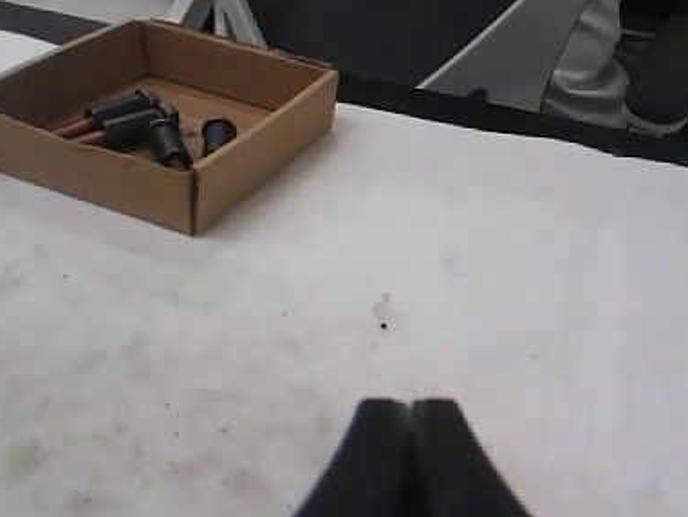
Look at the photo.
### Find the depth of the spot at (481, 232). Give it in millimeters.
approximately 484 millimeters

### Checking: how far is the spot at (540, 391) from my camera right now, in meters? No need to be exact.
approximately 0.38 meters

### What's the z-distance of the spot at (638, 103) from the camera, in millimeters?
approximately 953 millimeters

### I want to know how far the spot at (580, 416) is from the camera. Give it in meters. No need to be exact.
approximately 0.37 meters

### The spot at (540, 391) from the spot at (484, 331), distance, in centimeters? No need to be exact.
approximately 4 centimeters

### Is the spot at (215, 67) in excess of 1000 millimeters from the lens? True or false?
false

